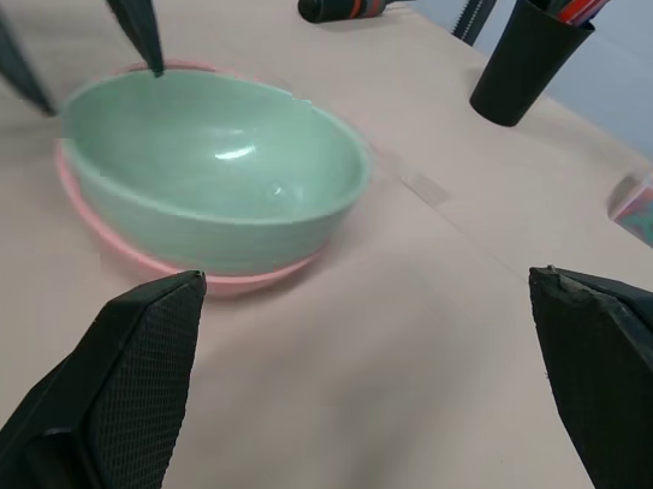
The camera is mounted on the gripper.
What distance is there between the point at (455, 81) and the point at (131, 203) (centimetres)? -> about 49.3cm
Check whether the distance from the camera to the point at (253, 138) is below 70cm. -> yes
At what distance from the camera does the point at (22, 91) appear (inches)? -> about 5.6in
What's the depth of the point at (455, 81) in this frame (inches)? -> about 22.7in
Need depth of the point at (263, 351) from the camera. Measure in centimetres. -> about 23.6cm
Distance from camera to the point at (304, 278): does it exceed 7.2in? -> yes
